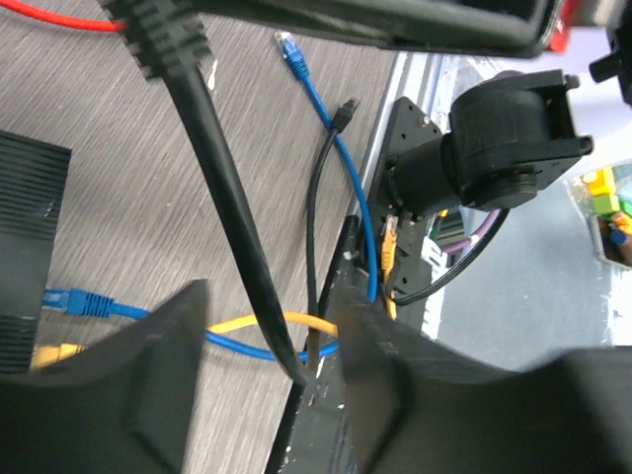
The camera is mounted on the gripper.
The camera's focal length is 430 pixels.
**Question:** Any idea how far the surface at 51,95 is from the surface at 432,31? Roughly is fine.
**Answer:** 24 cm

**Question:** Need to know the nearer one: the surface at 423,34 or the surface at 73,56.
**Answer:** the surface at 423,34

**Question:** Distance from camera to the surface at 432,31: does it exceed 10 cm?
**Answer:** no

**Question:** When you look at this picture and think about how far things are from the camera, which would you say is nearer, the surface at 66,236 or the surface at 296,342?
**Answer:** the surface at 66,236

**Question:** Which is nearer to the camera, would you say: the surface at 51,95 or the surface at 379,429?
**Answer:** the surface at 379,429

